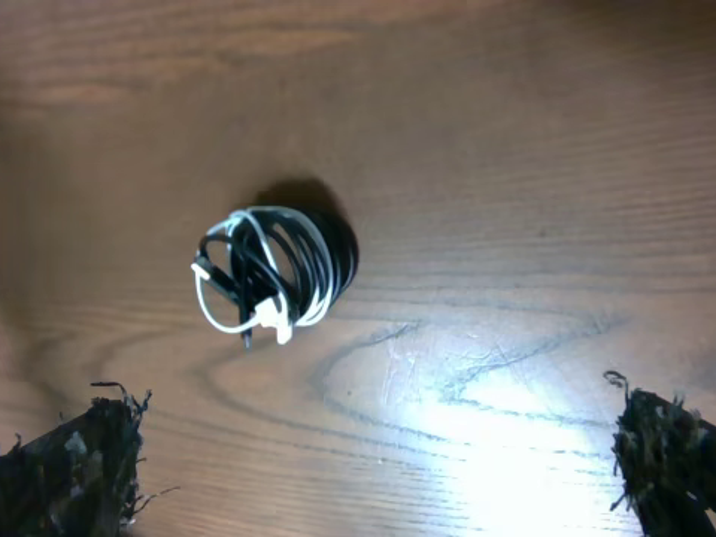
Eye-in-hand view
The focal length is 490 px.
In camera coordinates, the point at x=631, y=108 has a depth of 9.7in.
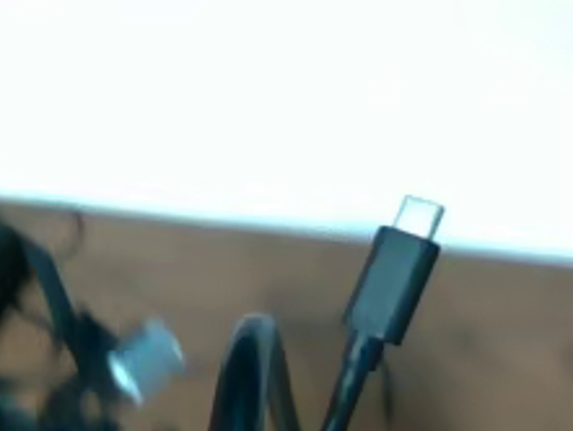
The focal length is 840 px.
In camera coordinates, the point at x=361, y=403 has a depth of 29.3in.
